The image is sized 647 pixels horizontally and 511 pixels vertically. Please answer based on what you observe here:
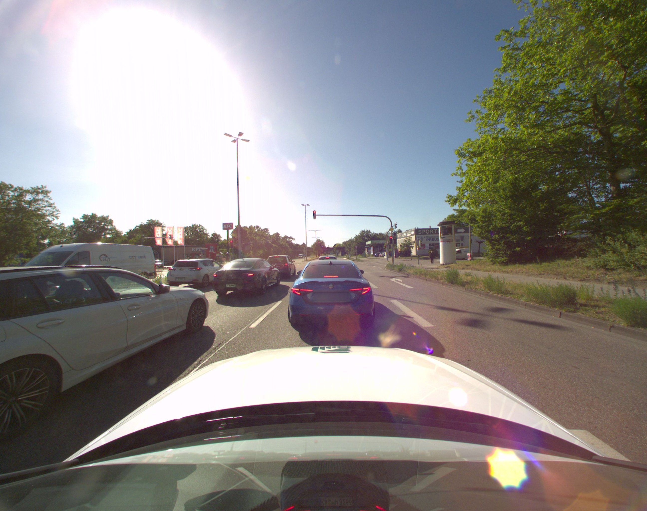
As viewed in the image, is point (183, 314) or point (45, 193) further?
point (45, 193)

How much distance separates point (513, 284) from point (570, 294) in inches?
119

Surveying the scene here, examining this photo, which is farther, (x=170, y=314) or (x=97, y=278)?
(x=170, y=314)

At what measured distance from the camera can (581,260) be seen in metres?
10.6

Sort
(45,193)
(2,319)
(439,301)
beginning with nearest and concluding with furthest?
(2,319) < (439,301) < (45,193)

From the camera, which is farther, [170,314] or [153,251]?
[153,251]

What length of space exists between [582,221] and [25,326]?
16.9 metres

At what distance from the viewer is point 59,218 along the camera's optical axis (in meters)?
22.5

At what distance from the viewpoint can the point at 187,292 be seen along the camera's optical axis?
15.6 feet

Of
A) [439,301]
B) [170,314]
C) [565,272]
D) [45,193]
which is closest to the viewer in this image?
[170,314]

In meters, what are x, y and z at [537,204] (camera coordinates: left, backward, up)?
(-11.92, -13.75, 2.75)

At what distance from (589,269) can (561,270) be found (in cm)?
92

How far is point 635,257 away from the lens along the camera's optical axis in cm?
859

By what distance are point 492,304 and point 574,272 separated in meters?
6.10

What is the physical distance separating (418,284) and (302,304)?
30.4ft

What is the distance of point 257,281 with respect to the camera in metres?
8.87

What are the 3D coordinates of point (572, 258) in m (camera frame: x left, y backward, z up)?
(-11.94, -11.80, -0.21)

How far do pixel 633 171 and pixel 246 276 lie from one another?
16.5m

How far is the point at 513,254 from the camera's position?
14.6 meters

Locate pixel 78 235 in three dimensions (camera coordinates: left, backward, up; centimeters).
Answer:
(7524, -7308, 558)

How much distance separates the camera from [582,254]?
459 inches

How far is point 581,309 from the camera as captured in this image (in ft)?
18.3

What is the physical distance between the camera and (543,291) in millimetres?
6507
